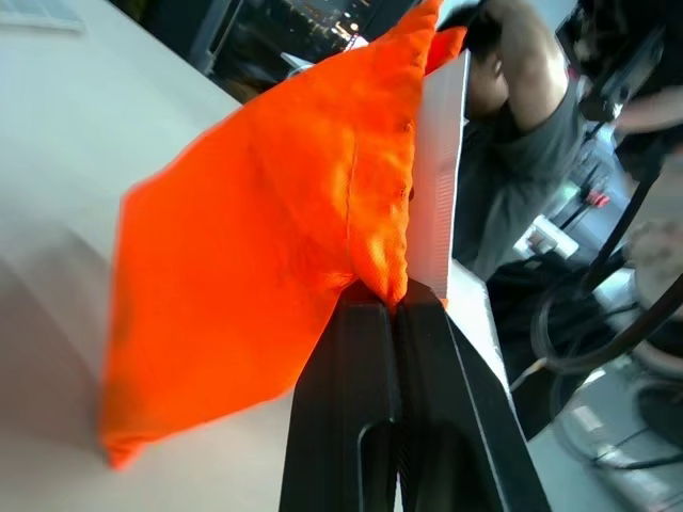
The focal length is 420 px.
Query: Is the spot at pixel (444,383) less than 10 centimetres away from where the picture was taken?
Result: Yes
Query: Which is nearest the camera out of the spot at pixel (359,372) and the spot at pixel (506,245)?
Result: The spot at pixel (359,372)
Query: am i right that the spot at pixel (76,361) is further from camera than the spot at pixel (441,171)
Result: Yes
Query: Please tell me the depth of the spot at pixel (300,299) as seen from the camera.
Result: Approximately 10.8 centimetres
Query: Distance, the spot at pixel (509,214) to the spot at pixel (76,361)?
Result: Approximately 86.8 centimetres
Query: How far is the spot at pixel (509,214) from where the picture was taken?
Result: Approximately 89.8 centimetres
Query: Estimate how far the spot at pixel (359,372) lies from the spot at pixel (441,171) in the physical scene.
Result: Approximately 6.1 centimetres
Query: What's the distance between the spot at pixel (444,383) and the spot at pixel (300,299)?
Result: Approximately 5.3 centimetres
